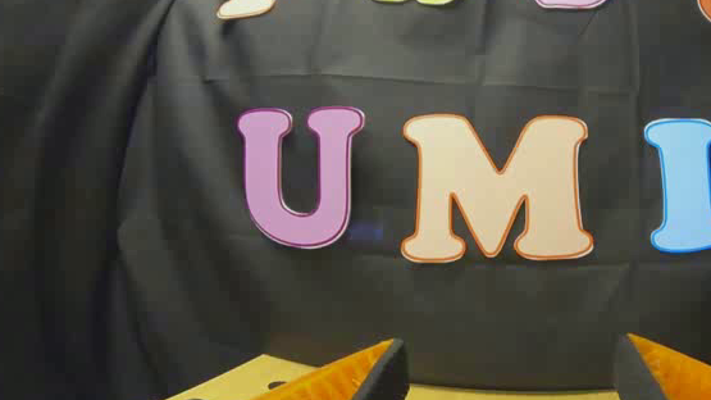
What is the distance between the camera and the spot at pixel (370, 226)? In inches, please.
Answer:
About 30.4 inches.
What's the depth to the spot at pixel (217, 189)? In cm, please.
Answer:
90.7 centimetres.
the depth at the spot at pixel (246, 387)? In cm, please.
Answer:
Looks like 76.2 centimetres.
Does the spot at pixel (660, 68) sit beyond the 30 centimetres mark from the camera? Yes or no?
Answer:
Yes
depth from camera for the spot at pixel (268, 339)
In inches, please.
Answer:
It's about 34.9 inches away.
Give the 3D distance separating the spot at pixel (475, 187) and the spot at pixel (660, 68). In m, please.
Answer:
That's roughly 0.457 metres.
